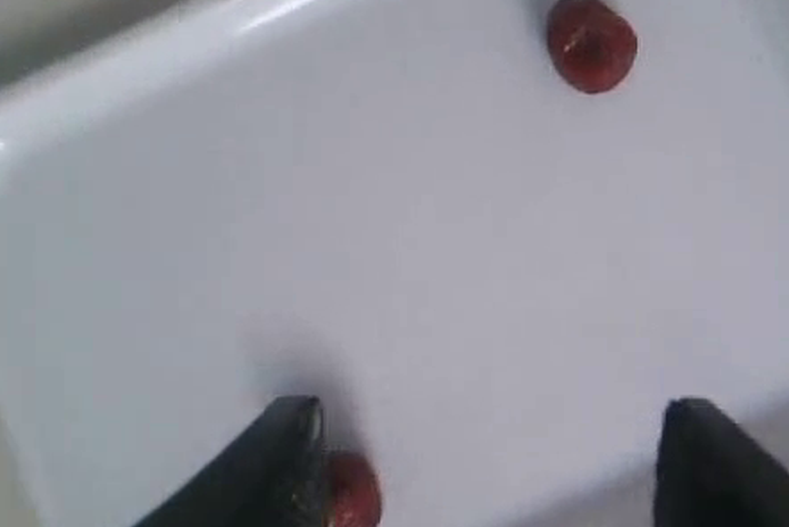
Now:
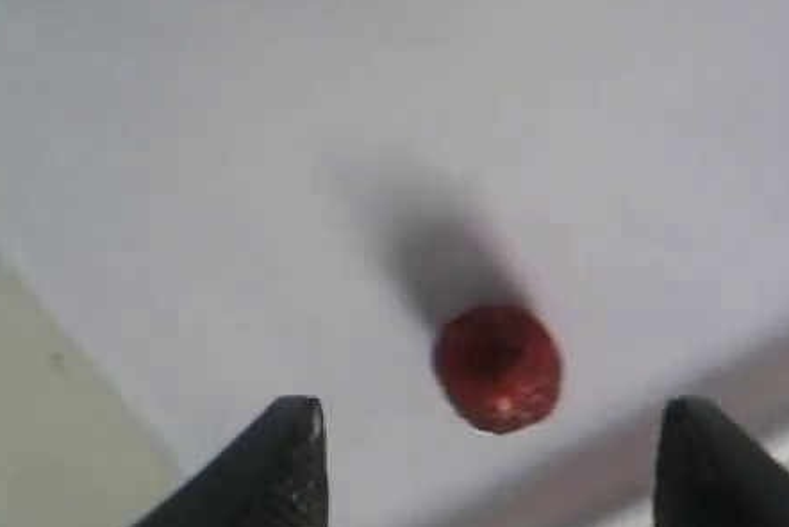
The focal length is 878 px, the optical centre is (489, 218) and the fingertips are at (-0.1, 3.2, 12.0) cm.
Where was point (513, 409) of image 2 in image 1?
out of view
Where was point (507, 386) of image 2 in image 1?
[336, 513]
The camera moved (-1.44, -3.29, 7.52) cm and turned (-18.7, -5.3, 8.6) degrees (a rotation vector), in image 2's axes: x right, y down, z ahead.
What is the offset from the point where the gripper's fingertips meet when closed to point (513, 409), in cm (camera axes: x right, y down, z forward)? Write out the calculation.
In image 1: out of view, so can't triangulate
Estimated depth ≈ 17.3 cm
Right of the camera = (x - centre x) × depth / focal length = (513 - 489) × 17.3 / 878 = 0.5 cm
Down from the camera = (y - centre y) × depth / focal length = (409 - 218) × 17.3 / 878 = 3.8 cm
From the fingertips = (right, down, depth) - fingertips = (0.5, 3.8, 17.3) - (-0.1, 3.2, 12.0) = (0.6, 0.6, 5.3) cm
Between the fingers? no
